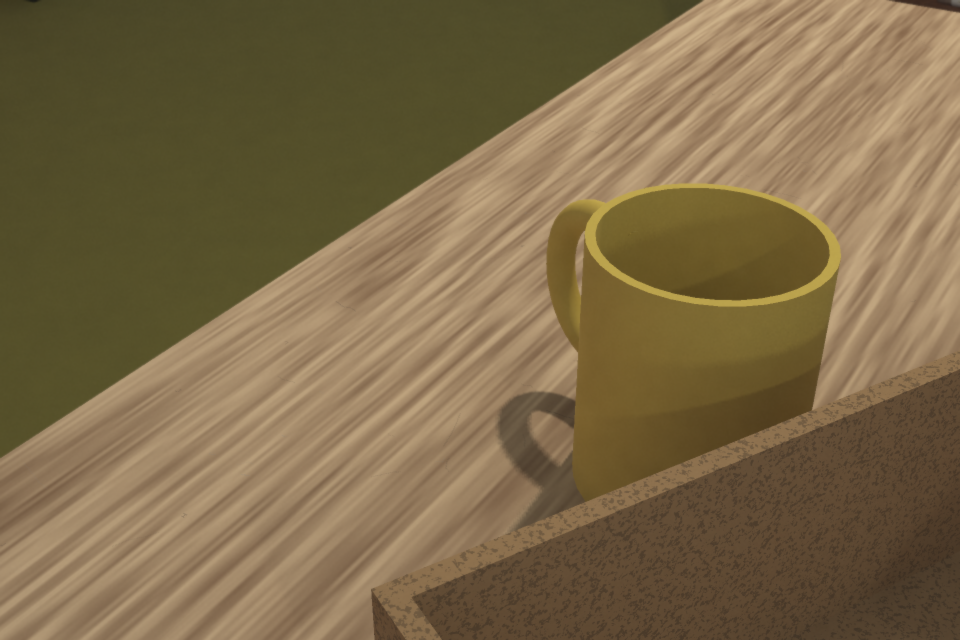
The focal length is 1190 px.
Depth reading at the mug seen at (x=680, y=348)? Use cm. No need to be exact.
Approximately 31 cm.
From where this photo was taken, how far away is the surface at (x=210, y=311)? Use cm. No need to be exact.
Around 166 cm.
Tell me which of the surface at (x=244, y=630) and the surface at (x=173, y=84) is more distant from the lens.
It's the surface at (x=173, y=84).
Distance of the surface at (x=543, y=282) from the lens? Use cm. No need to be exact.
That's 48 cm.
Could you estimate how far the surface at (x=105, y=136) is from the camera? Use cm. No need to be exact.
About 215 cm from the camera.
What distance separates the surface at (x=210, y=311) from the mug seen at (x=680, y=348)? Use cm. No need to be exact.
~141 cm
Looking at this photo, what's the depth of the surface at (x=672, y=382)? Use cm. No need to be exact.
32 cm or so.
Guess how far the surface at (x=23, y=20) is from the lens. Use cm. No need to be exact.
About 269 cm from the camera.
